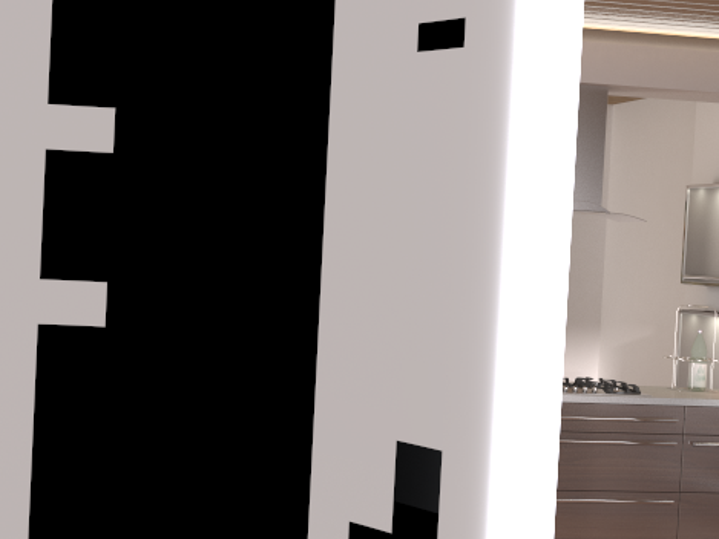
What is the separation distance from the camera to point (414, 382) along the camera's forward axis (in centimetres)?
296

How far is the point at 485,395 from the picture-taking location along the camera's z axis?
3.01 meters

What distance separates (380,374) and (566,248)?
51cm

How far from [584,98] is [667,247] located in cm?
264

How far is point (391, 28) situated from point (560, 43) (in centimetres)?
40

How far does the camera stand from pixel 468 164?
299 cm

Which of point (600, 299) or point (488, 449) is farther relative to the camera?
point (600, 299)

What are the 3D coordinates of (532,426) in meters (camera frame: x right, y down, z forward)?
(0.38, 0.35, 3.07)

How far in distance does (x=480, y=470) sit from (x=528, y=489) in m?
0.13

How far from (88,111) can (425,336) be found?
2.84 feet

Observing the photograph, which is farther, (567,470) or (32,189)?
(567,470)

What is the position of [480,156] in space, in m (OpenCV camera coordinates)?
(0.26, -0.24, 2.99)

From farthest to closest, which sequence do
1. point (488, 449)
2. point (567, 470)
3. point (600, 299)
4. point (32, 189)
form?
point (600, 299)
point (567, 470)
point (488, 449)
point (32, 189)

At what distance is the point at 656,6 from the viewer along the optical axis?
624cm

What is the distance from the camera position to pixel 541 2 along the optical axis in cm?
302

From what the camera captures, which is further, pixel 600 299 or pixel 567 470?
pixel 600 299

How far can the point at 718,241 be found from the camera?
814cm

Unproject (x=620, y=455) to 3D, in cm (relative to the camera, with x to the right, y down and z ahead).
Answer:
(126, 91, 686)

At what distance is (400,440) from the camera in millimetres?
2958

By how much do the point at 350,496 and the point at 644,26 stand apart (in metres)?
4.40

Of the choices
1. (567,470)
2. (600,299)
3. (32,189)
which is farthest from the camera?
(600,299)

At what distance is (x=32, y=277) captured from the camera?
107 inches

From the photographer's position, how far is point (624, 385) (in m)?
7.04
